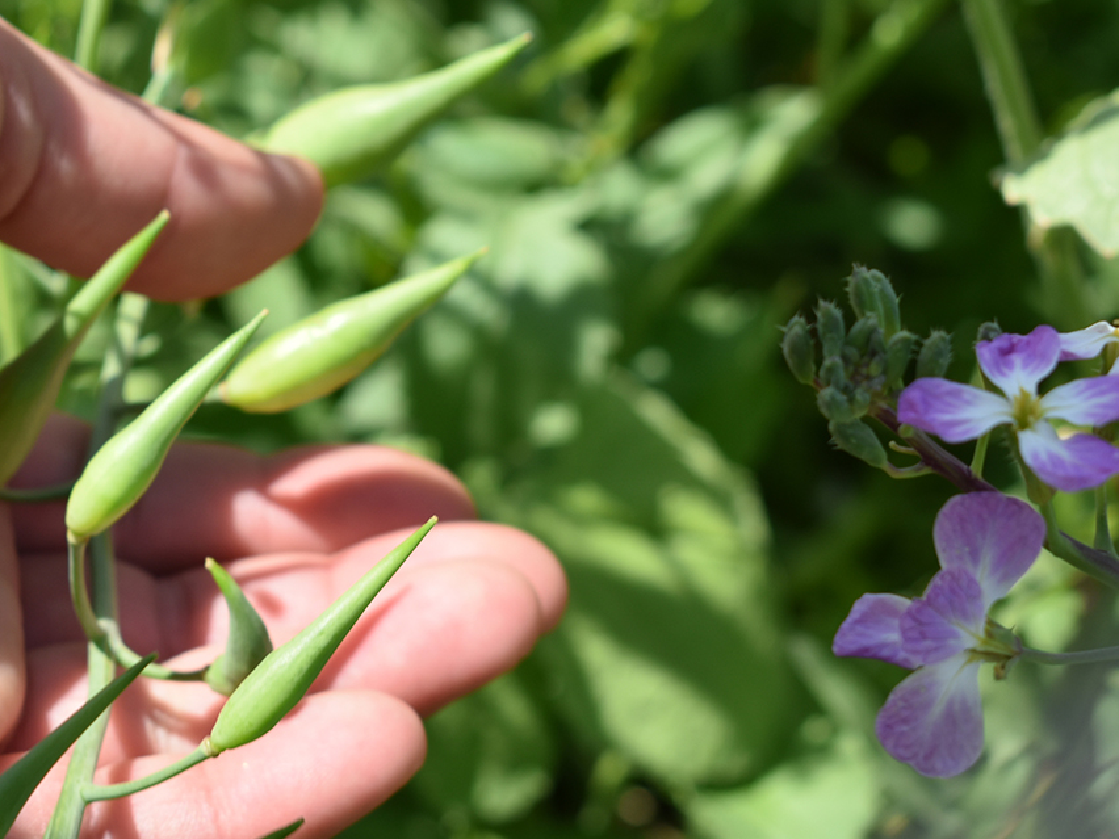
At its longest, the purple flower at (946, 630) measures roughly 2.9 cm.
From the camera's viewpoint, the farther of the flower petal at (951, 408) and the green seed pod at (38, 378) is the green seed pod.
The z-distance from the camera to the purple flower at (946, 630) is 21.0 cm.
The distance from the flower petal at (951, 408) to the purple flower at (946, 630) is 2.3 cm.
